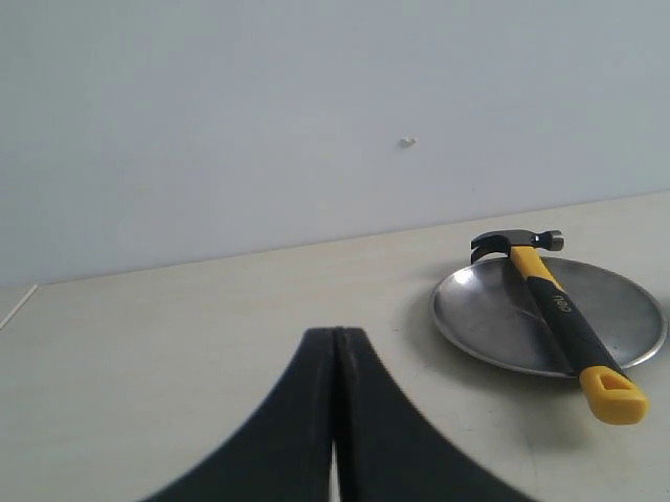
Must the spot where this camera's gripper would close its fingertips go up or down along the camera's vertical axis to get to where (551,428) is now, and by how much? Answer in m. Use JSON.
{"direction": "down", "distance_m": 0.113}

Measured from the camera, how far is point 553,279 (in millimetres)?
494

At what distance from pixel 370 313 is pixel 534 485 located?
23.9cm

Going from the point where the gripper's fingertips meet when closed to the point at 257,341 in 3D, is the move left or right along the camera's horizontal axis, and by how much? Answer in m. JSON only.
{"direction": "left", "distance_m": 0.079}

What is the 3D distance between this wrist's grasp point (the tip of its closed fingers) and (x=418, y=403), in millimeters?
323

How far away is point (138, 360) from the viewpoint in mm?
519

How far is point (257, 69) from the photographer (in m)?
0.602

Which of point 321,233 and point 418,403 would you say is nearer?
point 418,403

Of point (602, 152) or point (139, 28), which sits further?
point (602, 152)

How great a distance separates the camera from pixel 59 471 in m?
0.398

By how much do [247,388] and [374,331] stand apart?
0.444ft

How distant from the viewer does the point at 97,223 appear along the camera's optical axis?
66.7 centimetres

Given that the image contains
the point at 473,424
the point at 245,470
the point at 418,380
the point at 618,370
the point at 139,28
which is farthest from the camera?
the point at 139,28

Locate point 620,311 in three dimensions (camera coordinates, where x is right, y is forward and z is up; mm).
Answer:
(267, 484, -78)

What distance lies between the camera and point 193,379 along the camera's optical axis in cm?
48.0

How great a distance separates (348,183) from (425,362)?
0.946 ft

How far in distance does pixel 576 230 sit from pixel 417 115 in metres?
0.251

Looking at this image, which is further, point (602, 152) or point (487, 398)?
point (602, 152)

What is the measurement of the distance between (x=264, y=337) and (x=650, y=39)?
1.911 ft

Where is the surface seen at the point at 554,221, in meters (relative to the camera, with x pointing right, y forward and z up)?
(0.296, 0.695, 0.009)

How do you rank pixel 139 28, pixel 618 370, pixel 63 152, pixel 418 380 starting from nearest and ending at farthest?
pixel 618 370, pixel 418 380, pixel 139 28, pixel 63 152

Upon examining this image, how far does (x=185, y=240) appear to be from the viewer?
69.1 centimetres

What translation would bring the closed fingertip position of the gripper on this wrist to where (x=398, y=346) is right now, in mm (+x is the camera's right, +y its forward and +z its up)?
(60, 367, -80)

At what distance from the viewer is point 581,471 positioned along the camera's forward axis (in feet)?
1.123

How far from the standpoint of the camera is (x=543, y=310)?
458 millimetres

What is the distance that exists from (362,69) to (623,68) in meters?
0.328

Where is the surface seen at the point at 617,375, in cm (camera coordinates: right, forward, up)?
(18.5, 33.9, -9.7)
